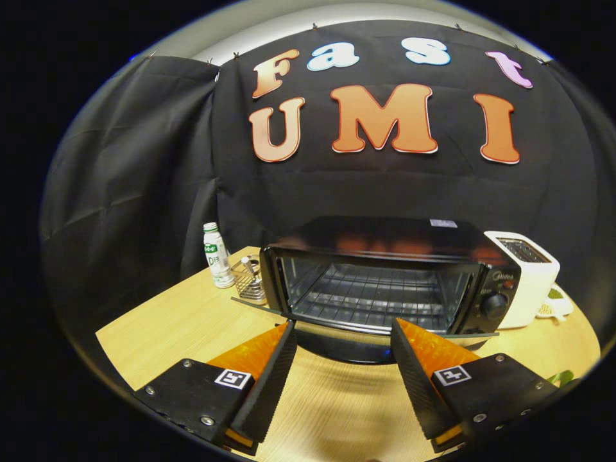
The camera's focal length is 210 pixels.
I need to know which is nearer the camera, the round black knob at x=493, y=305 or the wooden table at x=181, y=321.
The round black knob

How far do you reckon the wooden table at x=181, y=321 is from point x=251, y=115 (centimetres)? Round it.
89 centimetres

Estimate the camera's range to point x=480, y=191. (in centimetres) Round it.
45 centimetres

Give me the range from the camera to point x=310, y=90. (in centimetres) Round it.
62 centimetres

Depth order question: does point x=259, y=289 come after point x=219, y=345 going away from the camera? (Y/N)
Y

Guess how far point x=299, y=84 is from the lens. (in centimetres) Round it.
63 centimetres

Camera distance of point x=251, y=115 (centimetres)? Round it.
76 centimetres

